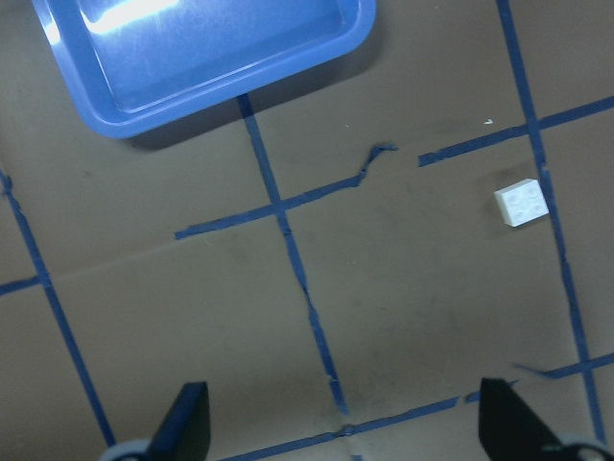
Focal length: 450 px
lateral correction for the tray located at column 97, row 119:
left
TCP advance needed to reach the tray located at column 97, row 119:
23.1 cm
